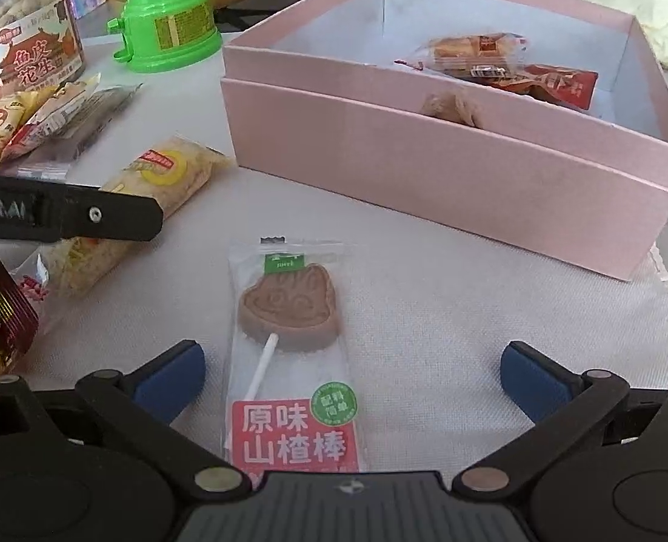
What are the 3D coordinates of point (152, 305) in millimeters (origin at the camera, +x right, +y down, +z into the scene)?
(-71, 14, 167)

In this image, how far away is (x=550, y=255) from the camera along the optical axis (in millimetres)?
173

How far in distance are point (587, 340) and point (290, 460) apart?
113 mm

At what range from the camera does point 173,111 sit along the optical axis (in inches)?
10.43

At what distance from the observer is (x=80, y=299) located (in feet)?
0.555

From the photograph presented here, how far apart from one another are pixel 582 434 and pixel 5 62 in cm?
40.3

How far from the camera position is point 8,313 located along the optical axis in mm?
130

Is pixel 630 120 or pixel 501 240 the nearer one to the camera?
pixel 501 240

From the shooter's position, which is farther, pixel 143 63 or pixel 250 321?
pixel 143 63

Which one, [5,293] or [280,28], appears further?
[280,28]

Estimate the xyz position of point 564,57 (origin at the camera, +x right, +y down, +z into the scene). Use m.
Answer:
(0.162, -0.149, 0.263)

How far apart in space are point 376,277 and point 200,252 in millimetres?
74

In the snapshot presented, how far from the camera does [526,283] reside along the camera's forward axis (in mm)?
167

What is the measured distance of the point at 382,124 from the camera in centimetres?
16.6

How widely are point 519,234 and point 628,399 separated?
10.6 centimetres

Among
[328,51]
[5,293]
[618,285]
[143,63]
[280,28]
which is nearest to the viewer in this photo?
[5,293]

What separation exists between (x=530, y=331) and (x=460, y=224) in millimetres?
55

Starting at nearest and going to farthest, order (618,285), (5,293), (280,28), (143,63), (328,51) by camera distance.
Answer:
(5,293) → (618,285) → (280,28) → (328,51) → (143,63)

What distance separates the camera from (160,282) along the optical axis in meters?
0.174

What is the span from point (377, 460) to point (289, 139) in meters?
0.137

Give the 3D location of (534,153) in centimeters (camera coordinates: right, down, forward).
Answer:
(7.1, -4.1, 14.4)

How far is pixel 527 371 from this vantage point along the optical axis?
0.109 meters

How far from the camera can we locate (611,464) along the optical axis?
5.4cm
